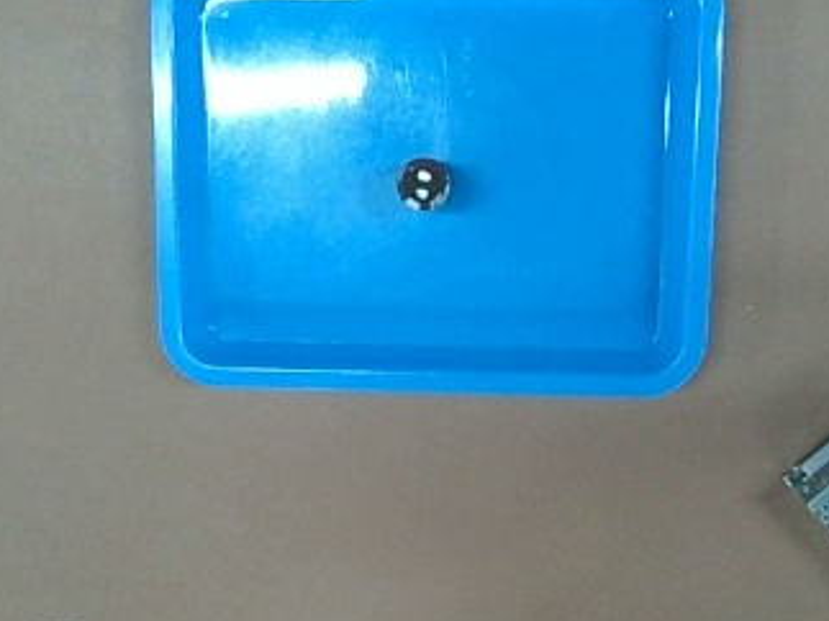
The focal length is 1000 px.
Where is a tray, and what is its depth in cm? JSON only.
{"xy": [183, 178], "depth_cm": 61.1}
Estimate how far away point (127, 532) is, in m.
0.663
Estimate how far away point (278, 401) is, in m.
0.644
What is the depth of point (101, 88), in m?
0.617
